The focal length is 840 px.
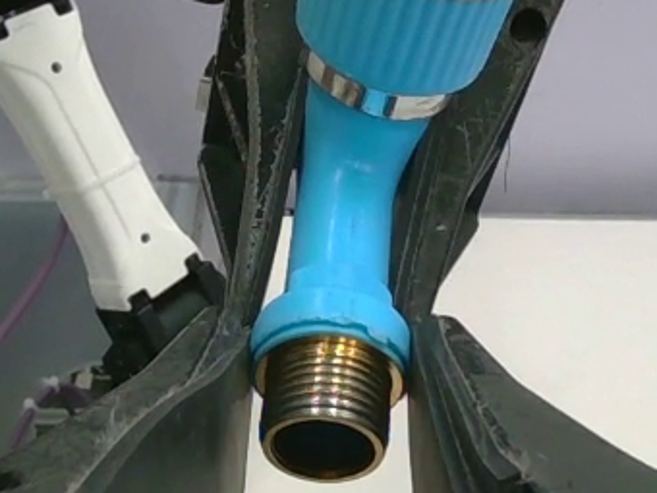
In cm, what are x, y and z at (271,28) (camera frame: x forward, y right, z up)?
(17.0, -1.2, 4.5)

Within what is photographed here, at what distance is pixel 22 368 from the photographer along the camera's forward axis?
69.4 cm

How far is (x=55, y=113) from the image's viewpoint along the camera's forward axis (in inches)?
19.86

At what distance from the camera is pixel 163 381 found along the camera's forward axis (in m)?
0.107

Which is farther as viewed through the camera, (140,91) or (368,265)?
(140,91)

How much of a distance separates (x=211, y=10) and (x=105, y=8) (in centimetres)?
9.5

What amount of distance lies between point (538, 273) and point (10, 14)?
52.5 cm

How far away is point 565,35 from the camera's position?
768 mm

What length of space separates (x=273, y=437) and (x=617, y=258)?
0.751 meters

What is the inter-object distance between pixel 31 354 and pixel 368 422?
25.00 inches

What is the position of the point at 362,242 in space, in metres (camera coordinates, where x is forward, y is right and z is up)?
(0.147, 0.006, 0.001)

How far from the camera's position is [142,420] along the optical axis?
0.300 ft

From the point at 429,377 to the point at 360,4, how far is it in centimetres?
6.2

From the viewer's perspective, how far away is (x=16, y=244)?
800 mm

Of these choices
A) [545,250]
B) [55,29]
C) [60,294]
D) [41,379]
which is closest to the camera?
[55,29]

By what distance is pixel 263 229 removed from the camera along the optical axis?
6.35 inches

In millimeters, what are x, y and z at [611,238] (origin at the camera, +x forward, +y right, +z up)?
(837, 287, 8)

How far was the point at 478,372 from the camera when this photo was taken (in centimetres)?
10.9

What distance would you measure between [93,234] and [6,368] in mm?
224

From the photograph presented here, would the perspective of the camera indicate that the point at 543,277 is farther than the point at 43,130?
Yes

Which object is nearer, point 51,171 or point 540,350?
point 51,171

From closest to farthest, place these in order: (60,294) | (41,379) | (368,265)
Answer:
(368,265), (41,379), (60,294)

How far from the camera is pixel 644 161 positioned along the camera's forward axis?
2.860 ft
